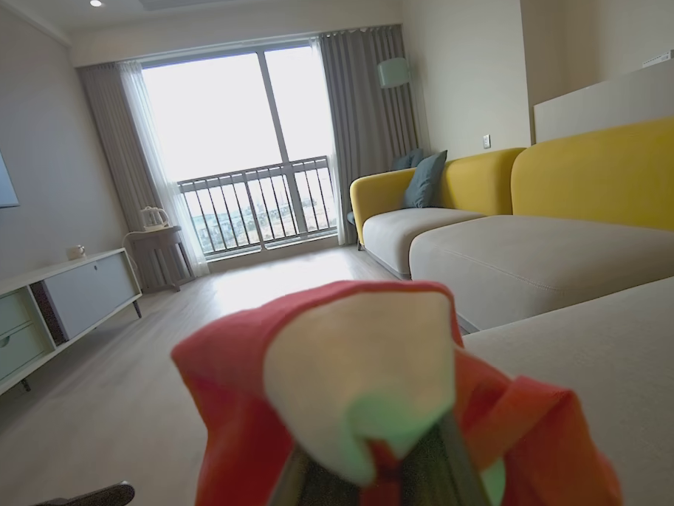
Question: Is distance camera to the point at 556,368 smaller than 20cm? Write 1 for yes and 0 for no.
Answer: 0

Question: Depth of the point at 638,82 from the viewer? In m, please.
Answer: 1.215m, roughly.

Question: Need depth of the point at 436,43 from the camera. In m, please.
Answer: The camera is 2.796m from the point at 436,43.

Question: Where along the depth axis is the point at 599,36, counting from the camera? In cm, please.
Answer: The depth is 161.4cm.

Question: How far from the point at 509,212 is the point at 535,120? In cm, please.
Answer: My estimate is 55.7cm.

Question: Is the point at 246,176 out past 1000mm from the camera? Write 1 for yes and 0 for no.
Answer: 1

